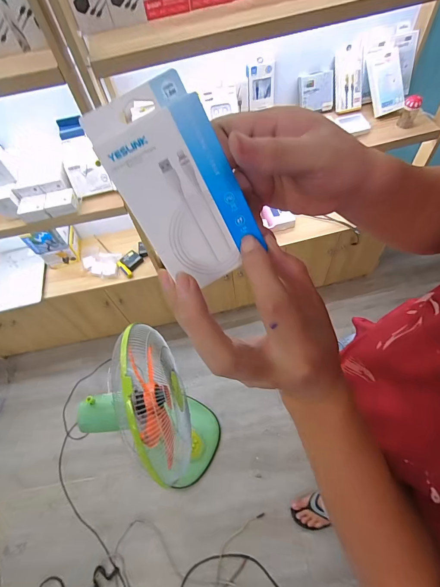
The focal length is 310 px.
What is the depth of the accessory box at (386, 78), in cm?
99.8
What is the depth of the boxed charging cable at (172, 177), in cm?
20.7
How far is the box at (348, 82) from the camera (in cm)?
101.3
